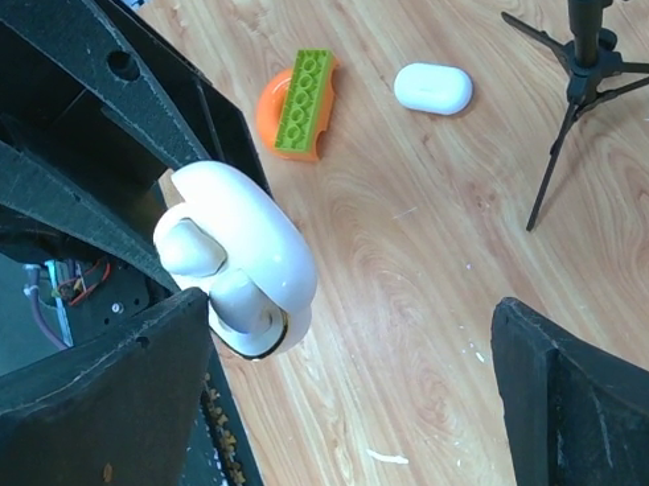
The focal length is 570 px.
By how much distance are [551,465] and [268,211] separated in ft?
0.292

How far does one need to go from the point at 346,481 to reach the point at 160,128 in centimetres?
36.4

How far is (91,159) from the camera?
7.97 inches

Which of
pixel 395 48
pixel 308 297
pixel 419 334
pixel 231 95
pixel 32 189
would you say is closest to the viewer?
pixel 308 297

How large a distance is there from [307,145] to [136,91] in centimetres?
33.2

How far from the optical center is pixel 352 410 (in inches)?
18.13

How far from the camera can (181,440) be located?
12.9cm

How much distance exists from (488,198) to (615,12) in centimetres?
18.0

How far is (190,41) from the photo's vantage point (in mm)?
621

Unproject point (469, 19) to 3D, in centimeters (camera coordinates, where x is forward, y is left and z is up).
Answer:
(48.3, -12.8, 19.6)

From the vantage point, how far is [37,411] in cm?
7.9

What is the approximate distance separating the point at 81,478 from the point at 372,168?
16.89 inches

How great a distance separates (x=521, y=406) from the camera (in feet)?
0.373

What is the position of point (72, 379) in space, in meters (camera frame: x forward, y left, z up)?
(0.093, 0.040, -0.022)

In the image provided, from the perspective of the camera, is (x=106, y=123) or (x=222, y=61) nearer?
(x=106, y=123)

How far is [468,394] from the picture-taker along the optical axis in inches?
16.66

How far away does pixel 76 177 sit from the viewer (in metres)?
0.179

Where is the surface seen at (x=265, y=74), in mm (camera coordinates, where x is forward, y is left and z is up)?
(568, 58, 168)

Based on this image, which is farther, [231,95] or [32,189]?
[231,95]

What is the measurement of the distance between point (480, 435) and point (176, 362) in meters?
0.344

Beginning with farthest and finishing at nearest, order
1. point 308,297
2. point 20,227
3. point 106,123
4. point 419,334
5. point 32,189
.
point 20,227, point 419,334, point 106,123, point 32,189, point 308,297

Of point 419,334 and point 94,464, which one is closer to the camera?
point 94,464

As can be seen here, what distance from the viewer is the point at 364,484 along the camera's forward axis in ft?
1.460
